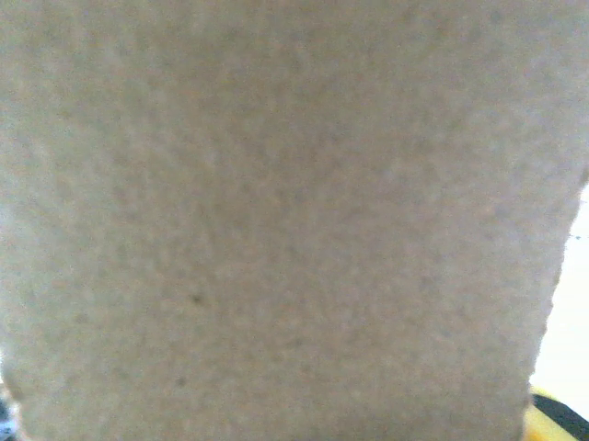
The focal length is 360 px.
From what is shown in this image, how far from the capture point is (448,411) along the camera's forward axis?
0.163ft

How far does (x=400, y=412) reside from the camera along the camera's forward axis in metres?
0.048
